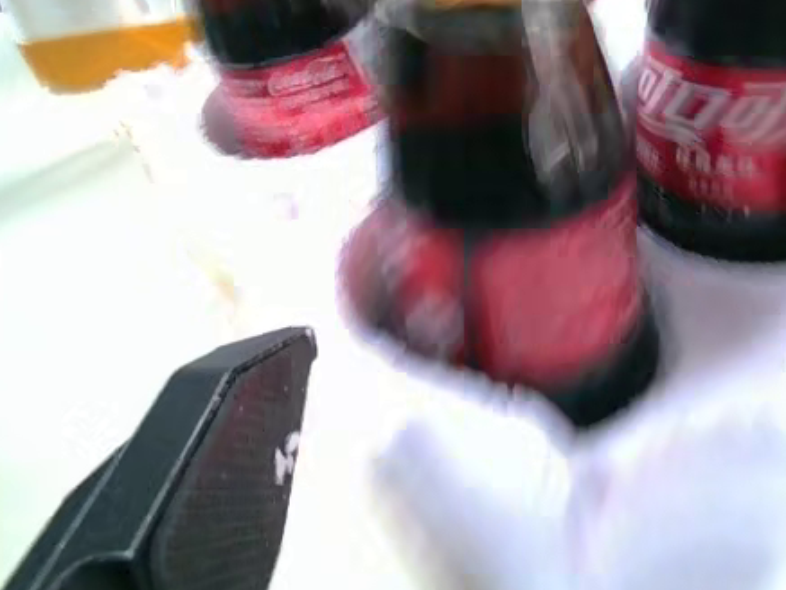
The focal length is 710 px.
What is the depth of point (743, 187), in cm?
16.5
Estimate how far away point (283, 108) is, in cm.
18.9
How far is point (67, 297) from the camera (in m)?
0.307
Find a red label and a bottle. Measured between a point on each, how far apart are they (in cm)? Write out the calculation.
Red label: pixel (734, 139), depth ≈ 16.0 cm
Bottle: pixel (493, 259), depth ≈ 13.0 cm
Offset across the image ≈ 6.4 cm
Depth offset = 16.0 − 13.0 = 3.0 cm
Distance = √(offset across the image² + depth offset²) = √(6.4² + 3.0²) = 7.1 cm
